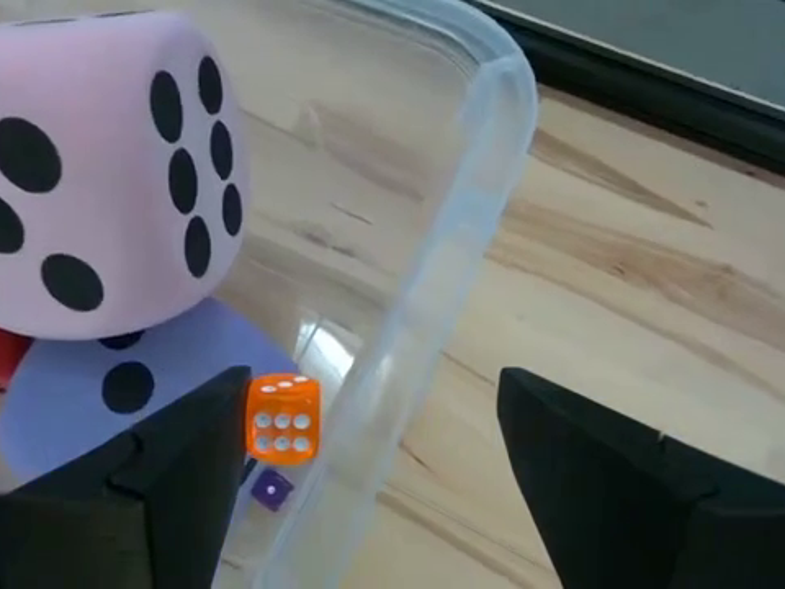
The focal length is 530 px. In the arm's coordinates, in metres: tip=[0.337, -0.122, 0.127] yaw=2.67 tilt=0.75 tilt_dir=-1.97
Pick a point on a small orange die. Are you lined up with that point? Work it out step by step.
Small orange die: at (283, 414)
Spot straight below the gripper: (370, 454)
Gap right in the picture ≈ -0.018 m
Gap up in the picture ≈ -0.007 m, after correcting for the viewing angle (in raw pixels, the point is above the landing spot)
Picture right, in the arm's axes = (cos(yaw), sin(yaw)) = (cos(2.67), sin(2.67)) = (-0.891, 0.454)
Picture up, in the arm's axes = (-sin(yaw), cos(yaw)) = (-0.454, -0.891)
Move = gap right * picture right + gap up * picture up = -0.018 * (-0.891, 0.454) + (-0.007) * (-0.454, -0.891) = (0.019, -0.002) m
Target = tip + move = (0.337, -0.122) + (0.019, -0.002) = (0.356, -0.124) m
Length of the move = sqrt(0.019^2 + (-0.002)^2) = 0.019 m
Lined up (within 0.02 m)? 0.019 < 0.02, so yes
